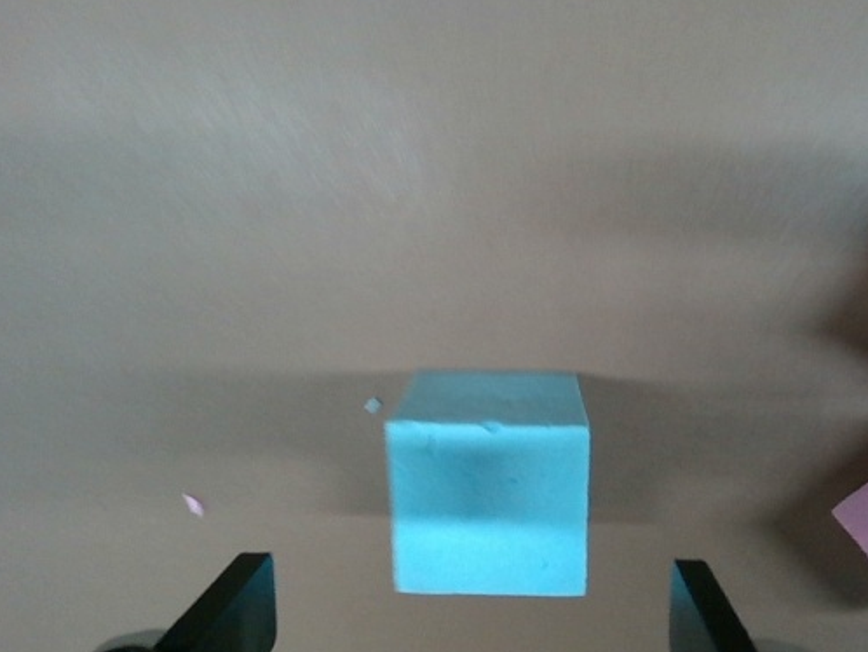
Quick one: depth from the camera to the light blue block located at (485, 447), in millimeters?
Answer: 207 millimeters
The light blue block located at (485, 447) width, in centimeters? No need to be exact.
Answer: 6 centimeters
